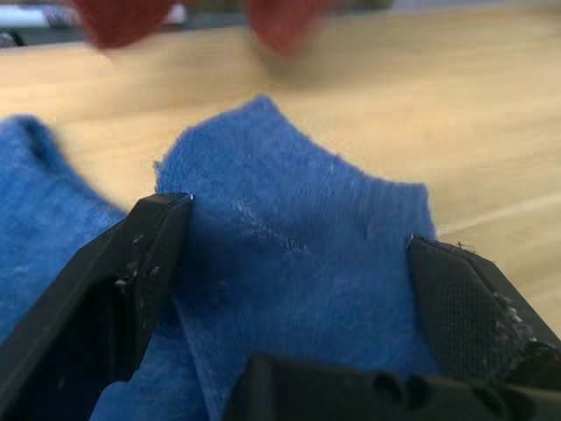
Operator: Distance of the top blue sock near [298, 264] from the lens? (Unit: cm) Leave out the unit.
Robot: 9.9
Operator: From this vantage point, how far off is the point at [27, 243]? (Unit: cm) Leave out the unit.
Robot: 9.4
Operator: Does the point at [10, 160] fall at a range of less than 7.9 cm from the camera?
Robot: no
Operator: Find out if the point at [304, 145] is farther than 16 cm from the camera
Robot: no
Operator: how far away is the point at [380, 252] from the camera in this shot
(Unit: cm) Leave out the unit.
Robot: 10.5
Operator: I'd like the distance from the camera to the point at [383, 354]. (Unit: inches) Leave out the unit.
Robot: 3.6
